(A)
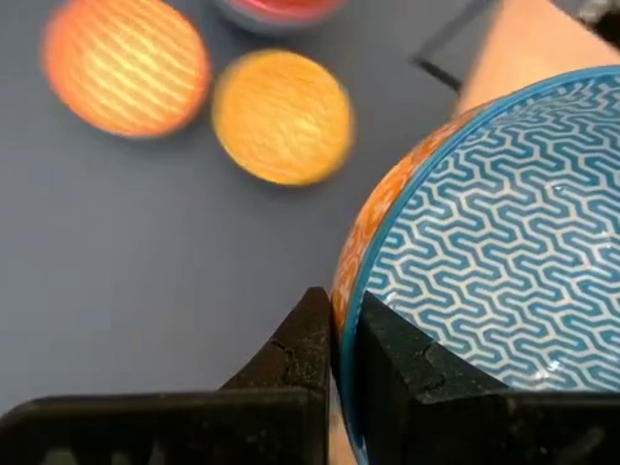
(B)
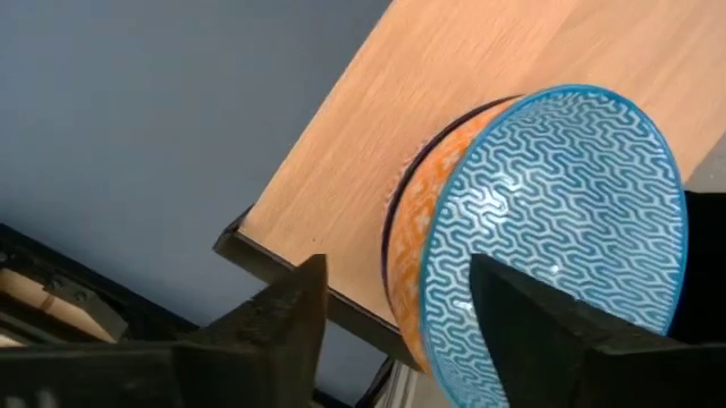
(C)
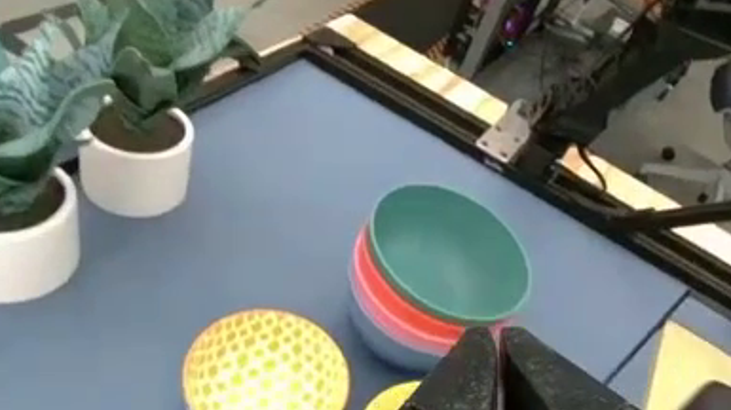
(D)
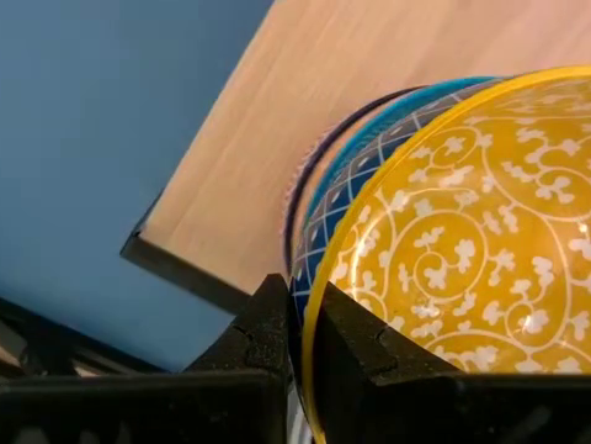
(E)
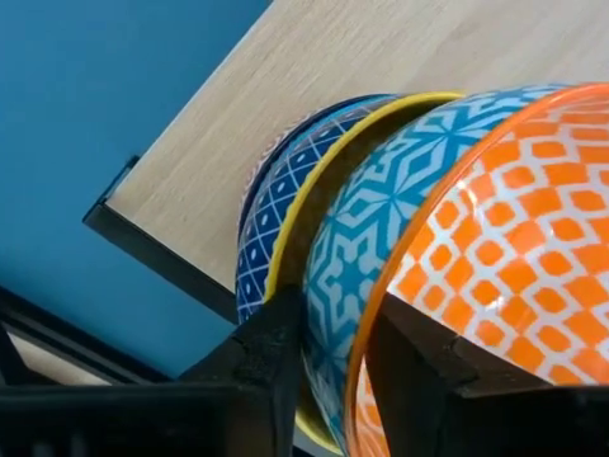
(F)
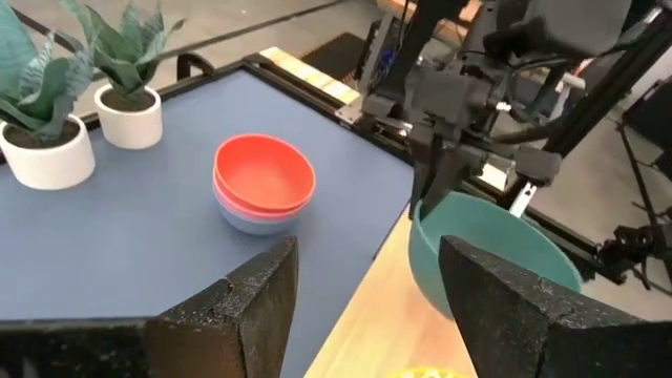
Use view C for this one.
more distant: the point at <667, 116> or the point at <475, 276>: point at <667, 116>
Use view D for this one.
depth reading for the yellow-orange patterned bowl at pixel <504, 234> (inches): 5.3
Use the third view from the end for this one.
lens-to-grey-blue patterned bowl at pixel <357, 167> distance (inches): 3.7
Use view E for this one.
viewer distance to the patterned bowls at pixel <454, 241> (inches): 6.0
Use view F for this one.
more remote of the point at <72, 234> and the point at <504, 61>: point at <72, 234>
